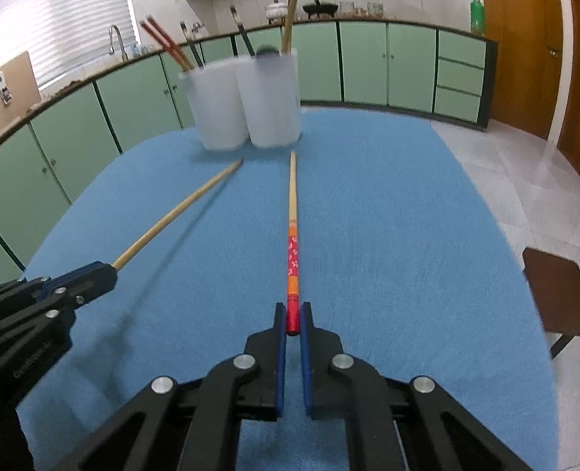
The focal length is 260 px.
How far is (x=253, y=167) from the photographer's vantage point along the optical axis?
296 millimetres

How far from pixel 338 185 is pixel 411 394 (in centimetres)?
21.3

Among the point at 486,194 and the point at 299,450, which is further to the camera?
the point at 486,194

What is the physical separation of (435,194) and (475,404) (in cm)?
19.1

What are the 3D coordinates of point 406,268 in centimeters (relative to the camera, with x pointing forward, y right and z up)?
(17.0, 8.1, -2.2)

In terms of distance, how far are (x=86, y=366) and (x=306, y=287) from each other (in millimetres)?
182

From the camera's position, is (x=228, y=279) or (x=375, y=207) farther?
(x=375, y=207)

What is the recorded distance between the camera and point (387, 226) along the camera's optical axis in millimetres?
202

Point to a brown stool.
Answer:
(556, 297)

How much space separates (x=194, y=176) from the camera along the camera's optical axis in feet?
1.00

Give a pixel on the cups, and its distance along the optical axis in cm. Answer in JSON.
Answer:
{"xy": [266, 105], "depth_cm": 28.6}

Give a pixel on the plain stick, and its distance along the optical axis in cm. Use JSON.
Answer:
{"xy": [176, 214], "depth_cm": 21.5}

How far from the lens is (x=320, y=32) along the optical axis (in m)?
1.52

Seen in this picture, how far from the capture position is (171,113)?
147.3cm

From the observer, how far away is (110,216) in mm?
275

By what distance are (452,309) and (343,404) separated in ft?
0.39

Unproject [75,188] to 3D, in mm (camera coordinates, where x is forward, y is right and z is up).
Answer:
(1027, -1128, 261)

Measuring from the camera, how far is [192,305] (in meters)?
0.17

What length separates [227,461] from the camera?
0.132 feet

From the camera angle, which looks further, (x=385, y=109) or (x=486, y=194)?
(x=385, y=109)

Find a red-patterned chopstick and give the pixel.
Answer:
[292, 233]
